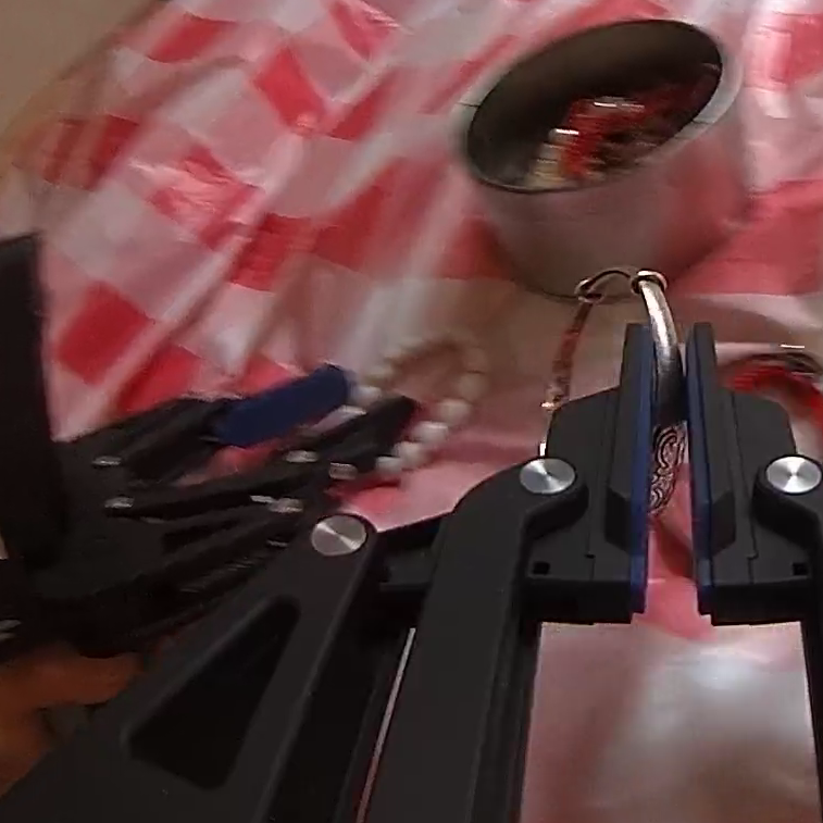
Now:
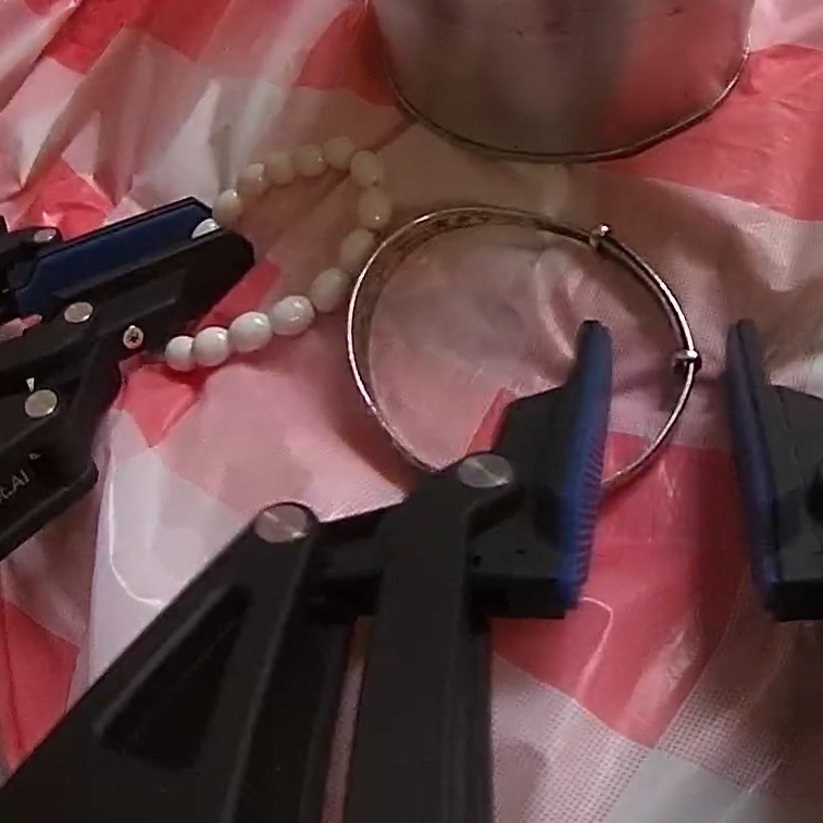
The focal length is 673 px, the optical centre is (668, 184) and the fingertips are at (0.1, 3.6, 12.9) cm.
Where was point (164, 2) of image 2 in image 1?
[329, 233]
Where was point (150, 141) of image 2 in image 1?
[332, 334]
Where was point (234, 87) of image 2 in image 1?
[392, 287]
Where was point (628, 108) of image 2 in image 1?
[666, 252]
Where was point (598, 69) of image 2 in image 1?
[641, 231]
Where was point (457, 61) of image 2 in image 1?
[547, 245]
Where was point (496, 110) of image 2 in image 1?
[580, 272]
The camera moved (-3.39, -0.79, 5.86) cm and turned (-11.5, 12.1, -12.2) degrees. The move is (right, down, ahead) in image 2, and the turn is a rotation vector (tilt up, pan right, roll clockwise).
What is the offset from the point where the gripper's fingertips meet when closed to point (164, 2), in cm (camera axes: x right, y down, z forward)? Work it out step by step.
Same point in image 1: (329, 233)
Lens distortion: too large to triangulate
Depth ≈ 16.5 cm
Right of the camera ≈ -16.2 cm
Down from the camera ≈ -5.8 cm
Offset = (right, down, depth) − fingertips = (-16.2, -5.8, 16.5) − (0.1, 3.6, 12.9) = (-16.3, -9.4, 3.6) cm
Between the fingers? no
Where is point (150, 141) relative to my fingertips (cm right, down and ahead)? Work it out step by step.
Same point in image 1: (332, 334)
Lens distortion: too large to triangulate
Depth ≈ 16.4 cm
Right of the camera ≈ -16.2 cm
Down from the camera ≈ -1.3 cm
Offset = (right, down, depth) − fingertips = (-16.2, -1.3, 16.4) − (0.1, 3.6, 12.9) = (-16.3, -4.9, 3.5) cm
Between the fingers? no
